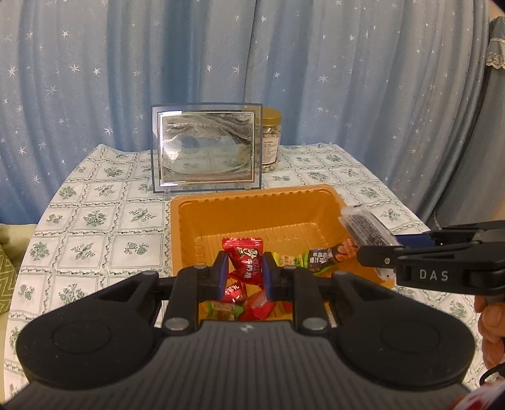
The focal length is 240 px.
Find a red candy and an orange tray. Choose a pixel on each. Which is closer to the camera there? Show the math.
Red candy: at (244, 251), depth: about 15.7 cm
Orange tray: at (297, 219), depth: about 40.5 cm
Comparison: 15.7 < 40.5
Closer to the camera: red candy
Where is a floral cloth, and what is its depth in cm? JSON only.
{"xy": [104, 229], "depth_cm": 36.2}
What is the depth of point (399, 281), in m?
0.13
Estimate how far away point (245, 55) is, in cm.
53.5
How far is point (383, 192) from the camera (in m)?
0.52
